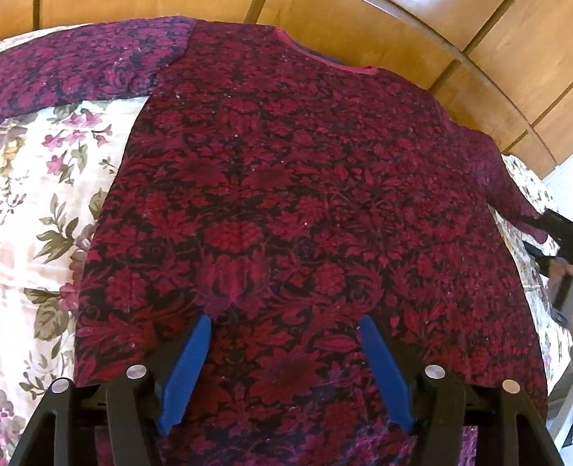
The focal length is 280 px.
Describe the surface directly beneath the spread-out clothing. It is a white surface, seemingly fabric, with a floral pattern of pink flowers and green-brown leaves.
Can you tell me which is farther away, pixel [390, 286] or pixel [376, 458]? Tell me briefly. Looks like pixel [390, 286].
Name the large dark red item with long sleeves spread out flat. A long-sleeved top
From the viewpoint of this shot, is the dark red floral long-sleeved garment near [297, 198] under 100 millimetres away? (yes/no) no
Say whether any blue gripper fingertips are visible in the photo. Yes, there are.
